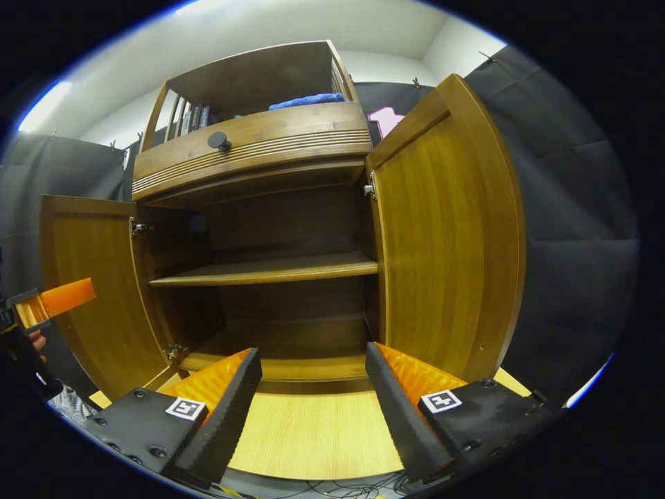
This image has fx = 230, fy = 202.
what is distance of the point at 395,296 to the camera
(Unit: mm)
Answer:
376
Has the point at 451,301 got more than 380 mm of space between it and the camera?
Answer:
no
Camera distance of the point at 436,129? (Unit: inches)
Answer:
6.8
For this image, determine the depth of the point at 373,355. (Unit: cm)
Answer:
13.3
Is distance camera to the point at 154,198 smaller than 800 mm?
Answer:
yes
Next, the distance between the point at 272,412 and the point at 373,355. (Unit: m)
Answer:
0.557
